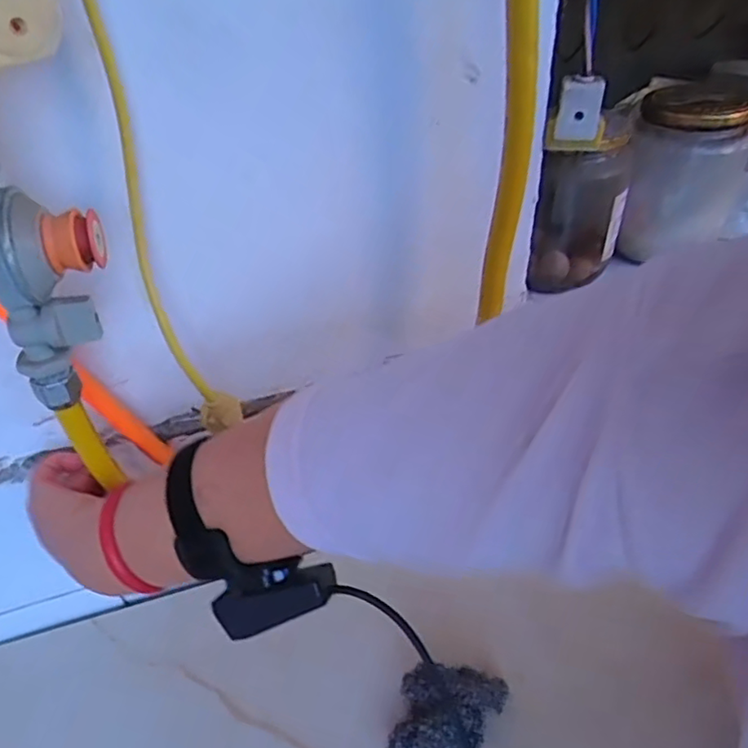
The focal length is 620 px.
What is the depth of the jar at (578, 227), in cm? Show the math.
Opposite edges: (588, 151), (569, 290)
True size ≈ 11.7 cm
Apparent size = sqrt((588 - 569)^2 + (290 - 151)^2) = 140 px
Depth = focal length * true size / apparent size = 620 * 11.7 / 140 = 51.8 cm
